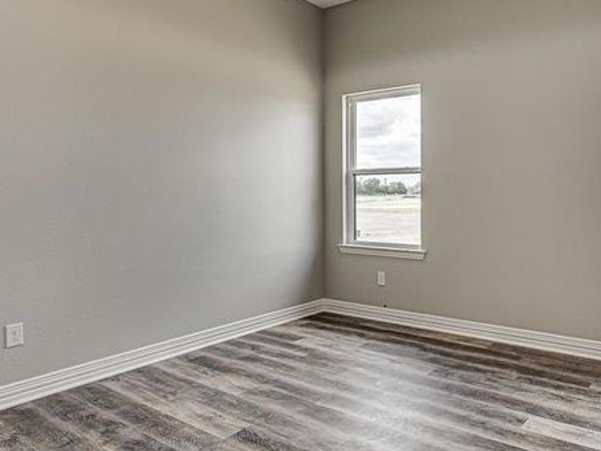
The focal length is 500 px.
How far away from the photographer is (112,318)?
348 cm

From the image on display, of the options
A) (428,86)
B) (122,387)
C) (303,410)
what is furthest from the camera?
(428,86)

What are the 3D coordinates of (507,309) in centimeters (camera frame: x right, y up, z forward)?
(160, -63, 366)

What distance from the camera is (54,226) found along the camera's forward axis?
320cm

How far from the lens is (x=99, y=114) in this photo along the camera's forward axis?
3337 millimetres

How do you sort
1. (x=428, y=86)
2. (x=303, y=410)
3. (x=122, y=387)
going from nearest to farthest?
1. (x=303, y=410)
2. (x=122, y=387)
3. (x=428, y=86)

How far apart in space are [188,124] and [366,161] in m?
1.69

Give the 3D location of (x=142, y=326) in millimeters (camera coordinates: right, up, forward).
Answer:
(-1013, -664, 3631)

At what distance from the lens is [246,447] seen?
7.88 ft

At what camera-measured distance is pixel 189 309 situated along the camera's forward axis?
3.87 metres

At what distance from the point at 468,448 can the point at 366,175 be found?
2843mm

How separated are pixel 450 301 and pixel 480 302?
0.89ft

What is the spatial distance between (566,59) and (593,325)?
73.4 inches

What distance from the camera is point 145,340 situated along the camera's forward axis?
3651 mm

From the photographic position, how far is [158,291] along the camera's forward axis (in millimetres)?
3702

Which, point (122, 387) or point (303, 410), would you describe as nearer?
point (303, 410)

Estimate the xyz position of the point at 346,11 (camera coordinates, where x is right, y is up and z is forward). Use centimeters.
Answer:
(47, 203, 459)

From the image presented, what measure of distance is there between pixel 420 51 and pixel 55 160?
2816 millimetres

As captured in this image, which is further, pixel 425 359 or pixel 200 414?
pixel 425 359

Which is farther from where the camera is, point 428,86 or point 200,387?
point 428,86

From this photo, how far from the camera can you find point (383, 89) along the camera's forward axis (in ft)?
14.3

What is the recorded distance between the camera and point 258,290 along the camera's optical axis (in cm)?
435

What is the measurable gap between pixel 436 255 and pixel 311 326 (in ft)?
4.03
